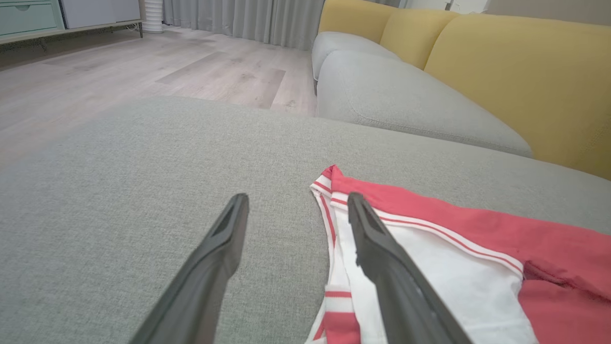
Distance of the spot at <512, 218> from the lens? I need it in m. 0.272 metres.
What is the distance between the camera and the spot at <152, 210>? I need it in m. 0.214 metres.
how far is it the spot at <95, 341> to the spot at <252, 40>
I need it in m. 3.895 metres.
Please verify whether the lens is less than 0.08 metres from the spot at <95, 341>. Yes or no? No.
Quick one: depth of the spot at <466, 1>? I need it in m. 1.798 metres.
